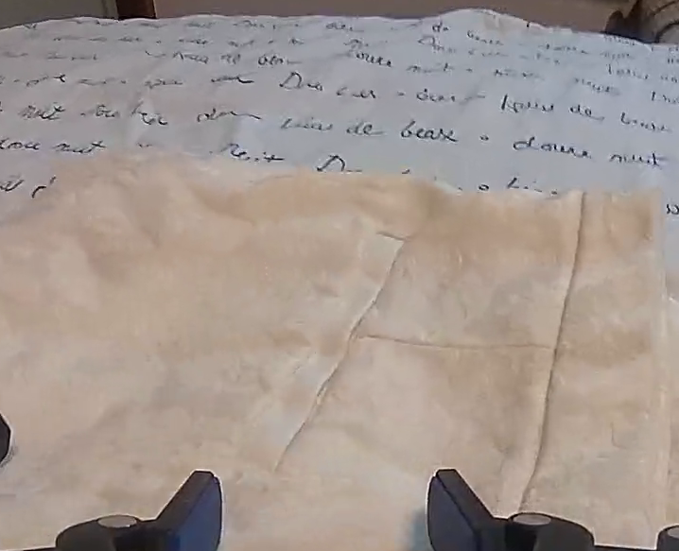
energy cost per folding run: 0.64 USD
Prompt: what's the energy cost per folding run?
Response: It's 0.64 USD per folding run.

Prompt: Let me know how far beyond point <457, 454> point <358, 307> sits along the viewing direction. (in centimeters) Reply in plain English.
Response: Point <358, 307> is more remote from the camera than point <457, 454> by 5.7 cm.

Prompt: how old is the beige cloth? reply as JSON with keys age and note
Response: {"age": null, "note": "can't tell the cloth's age from a photo"}

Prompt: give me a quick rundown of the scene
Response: A creased beige cloth lies over a white fabric printed with dark cursive writing. Two dark gripper fingers poke in from the bottom edge, spread apart. A bit of brownish background shows along the top.

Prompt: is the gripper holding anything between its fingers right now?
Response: No, the fingers are apart with nothing gripped between them.

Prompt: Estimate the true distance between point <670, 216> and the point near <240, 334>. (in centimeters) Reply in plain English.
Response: distance from point <670, 216> to the point near <240, 334> is roughly 22.6 cm

